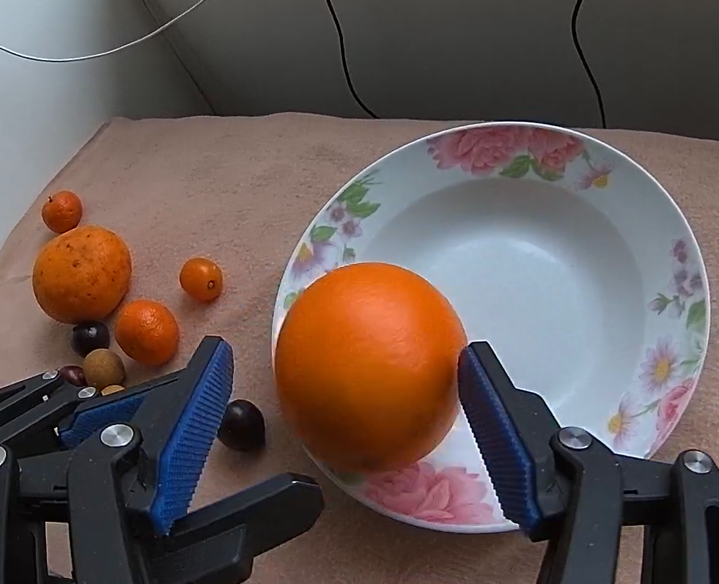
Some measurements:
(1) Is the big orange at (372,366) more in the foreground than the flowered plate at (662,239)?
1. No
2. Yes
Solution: 2.
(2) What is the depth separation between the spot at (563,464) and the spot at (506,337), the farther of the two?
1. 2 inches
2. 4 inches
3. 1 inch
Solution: 2.
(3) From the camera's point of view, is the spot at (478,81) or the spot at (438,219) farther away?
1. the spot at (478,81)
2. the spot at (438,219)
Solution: 1.
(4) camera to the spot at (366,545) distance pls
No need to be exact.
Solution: 6 inches
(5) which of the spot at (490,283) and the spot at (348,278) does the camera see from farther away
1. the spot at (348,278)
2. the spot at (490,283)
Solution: 2.
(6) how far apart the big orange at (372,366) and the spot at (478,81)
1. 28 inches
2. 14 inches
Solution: 2.
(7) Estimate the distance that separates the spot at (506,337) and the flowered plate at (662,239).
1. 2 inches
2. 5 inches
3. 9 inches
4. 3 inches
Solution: 4.
